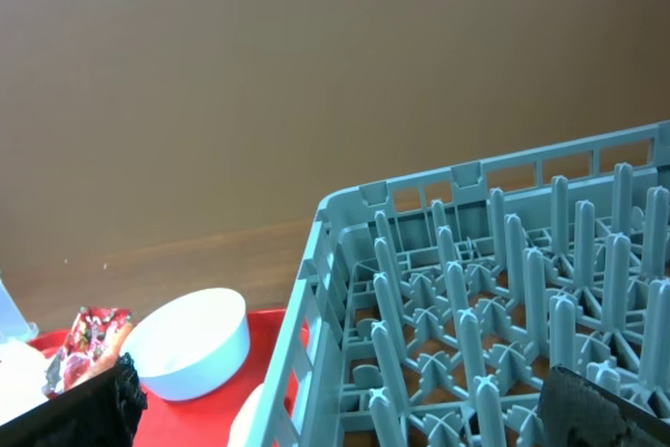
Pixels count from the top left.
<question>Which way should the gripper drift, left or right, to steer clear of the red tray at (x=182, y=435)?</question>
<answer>Right.</answer>
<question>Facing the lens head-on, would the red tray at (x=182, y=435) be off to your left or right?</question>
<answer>Right.</answer>
